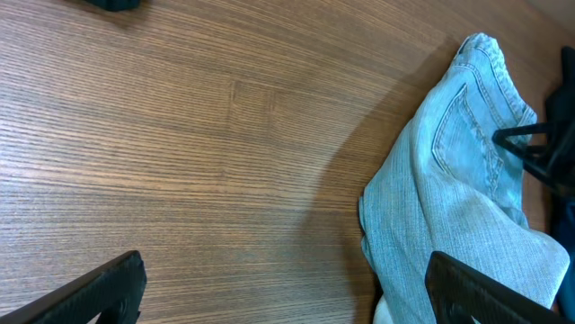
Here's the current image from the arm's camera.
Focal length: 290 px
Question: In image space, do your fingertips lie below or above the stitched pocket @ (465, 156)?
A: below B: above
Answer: A

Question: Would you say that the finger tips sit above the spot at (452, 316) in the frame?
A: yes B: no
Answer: A

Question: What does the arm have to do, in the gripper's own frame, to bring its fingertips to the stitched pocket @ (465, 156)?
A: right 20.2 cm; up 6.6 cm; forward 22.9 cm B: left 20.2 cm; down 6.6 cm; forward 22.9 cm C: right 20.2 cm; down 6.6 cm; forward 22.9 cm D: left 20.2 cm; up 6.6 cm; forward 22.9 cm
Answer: C

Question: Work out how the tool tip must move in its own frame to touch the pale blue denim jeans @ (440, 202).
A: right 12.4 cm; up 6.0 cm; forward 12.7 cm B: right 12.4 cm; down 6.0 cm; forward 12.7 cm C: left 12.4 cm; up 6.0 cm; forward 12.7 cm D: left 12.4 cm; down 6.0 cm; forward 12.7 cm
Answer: B

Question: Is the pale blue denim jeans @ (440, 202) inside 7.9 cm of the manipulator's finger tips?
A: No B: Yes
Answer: A

